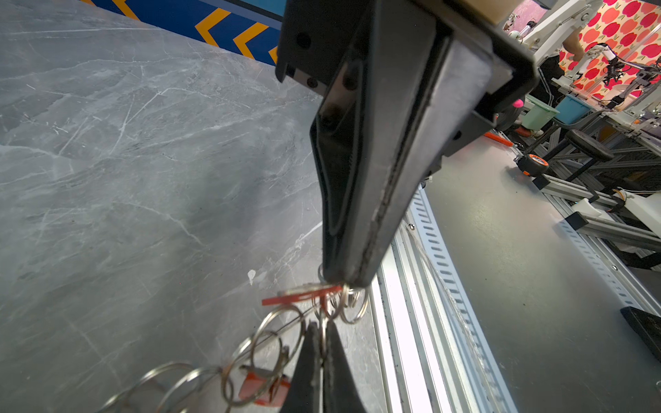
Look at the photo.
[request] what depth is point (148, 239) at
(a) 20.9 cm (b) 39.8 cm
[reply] (a) 20.9 cm
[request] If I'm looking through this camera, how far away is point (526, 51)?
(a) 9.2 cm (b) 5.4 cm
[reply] (a) 9.2 cm
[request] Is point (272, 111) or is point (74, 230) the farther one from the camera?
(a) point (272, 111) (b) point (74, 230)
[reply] (a) point (272, 111)
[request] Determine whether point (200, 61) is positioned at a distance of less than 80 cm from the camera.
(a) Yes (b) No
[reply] (a) Yes
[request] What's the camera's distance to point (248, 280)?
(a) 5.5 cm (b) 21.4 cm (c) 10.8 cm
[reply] (b) 21.4 cm
